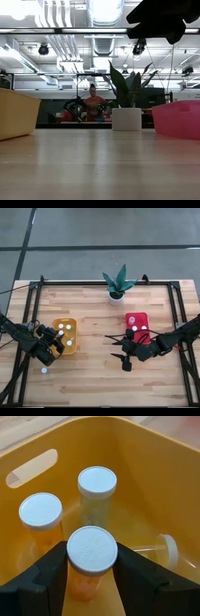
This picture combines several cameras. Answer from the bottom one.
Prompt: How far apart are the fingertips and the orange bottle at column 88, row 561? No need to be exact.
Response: 1 inch

